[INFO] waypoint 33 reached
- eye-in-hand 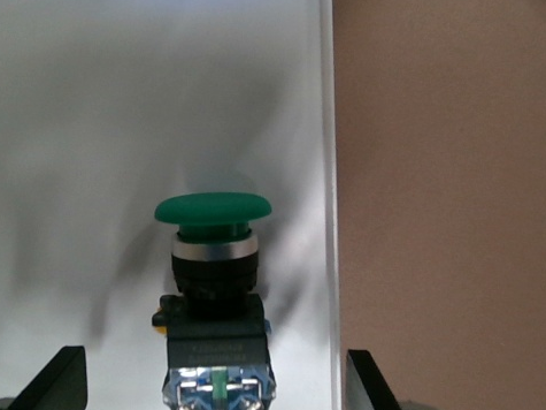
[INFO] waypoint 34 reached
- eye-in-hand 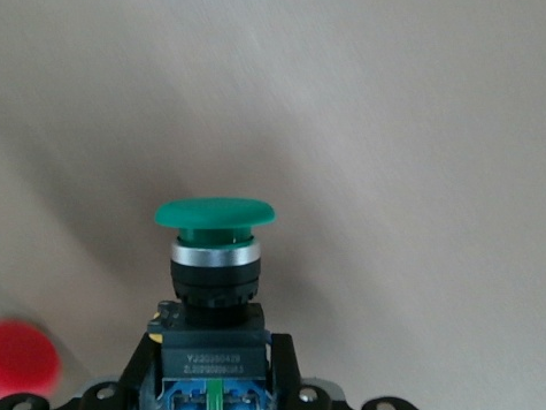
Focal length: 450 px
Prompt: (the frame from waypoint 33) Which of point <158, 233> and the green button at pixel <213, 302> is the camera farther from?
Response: Point <158, 233>.

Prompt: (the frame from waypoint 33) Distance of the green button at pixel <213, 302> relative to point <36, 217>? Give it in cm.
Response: 7.9 cm.

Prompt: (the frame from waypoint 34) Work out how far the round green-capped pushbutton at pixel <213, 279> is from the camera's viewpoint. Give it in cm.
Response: 14.1 cm.

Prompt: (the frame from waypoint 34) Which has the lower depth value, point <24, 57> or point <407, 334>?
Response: Point <24, 57>.

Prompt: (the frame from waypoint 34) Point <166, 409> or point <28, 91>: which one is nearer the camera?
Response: Point <166, 409>.

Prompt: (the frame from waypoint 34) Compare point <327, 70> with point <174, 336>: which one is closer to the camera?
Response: Point <174, 336>.

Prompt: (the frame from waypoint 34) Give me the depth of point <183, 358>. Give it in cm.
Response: 14.1 cm.

